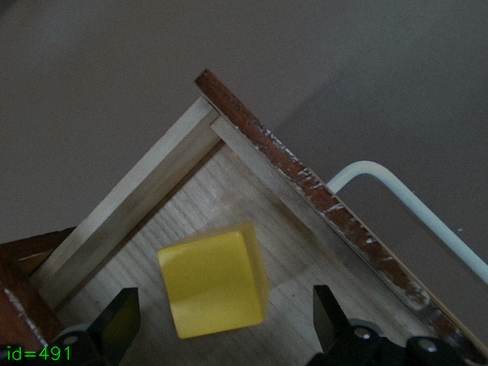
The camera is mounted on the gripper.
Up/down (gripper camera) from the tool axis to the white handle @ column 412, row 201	up
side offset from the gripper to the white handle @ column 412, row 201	right: 99mm
